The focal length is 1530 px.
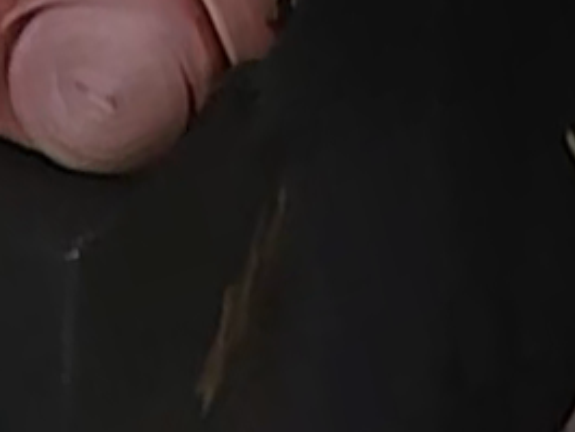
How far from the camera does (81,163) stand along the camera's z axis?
0.521m

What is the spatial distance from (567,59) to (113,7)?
0.797ft

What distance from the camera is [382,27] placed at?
0.536m

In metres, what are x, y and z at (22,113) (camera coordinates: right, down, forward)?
(-0.088, -0.034, 0.508)

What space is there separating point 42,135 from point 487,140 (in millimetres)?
211

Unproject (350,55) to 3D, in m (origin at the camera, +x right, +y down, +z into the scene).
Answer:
(0.021, -0.054, 0.527)

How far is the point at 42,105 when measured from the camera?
50.3cm

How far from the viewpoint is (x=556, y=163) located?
27.40 inches

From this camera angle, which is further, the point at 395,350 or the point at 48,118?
the point at 395,350

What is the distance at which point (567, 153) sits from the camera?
2.294 ft

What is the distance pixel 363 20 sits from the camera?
1.726 ft

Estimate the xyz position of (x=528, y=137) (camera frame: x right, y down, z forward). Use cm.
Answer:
(10.2, -3.3, 67.0)

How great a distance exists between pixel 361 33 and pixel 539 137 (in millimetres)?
174

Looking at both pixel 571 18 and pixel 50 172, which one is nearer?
pixel 50 172

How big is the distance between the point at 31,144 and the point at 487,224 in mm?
239

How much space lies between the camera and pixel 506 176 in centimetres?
67.2

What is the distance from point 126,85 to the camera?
0.503m

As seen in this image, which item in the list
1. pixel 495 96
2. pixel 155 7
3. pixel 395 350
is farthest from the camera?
pixel 395 350

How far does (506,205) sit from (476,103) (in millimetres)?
74

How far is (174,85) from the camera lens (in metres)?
0.513

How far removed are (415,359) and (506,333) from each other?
5.3 cm

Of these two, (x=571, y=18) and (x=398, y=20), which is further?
(x=571, y=18)

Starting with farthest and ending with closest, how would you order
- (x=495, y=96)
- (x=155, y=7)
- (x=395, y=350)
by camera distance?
(x=395, y=350) → (x=495, y=96) → (x=155, y=7)
